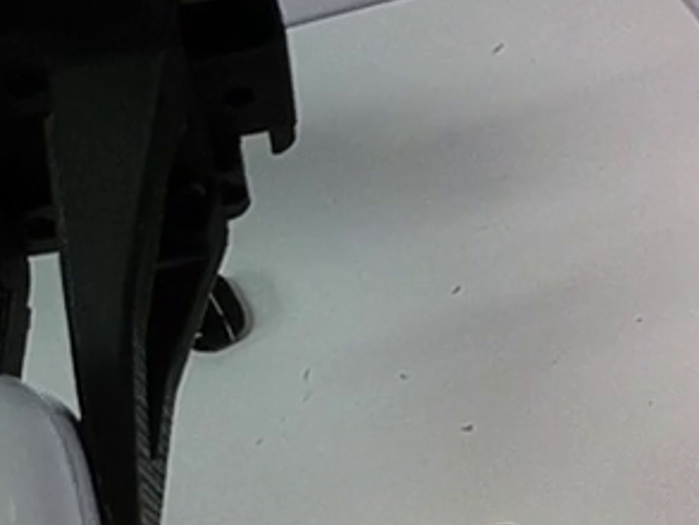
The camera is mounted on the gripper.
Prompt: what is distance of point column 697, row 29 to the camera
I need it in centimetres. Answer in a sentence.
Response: In camera coordinates, point column 697, row 29 has a depth of 68.2 cm.

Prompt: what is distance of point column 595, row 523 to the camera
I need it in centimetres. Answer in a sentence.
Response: In camera coordinates, point column 595, row 523 has a depth of 46.7 cm.

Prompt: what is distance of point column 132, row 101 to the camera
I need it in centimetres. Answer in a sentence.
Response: In camera coordinates, point column 132, row 101 has a depth of 11.7 cm.

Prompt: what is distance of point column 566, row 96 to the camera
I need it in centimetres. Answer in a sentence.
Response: In camera coordinates, point column 566, row 96 has a depth of 64.6 cm.

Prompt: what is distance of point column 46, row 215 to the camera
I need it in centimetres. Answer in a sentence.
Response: In camera coordinates, point column 46, row 215 has a depth of 16.1 cm.

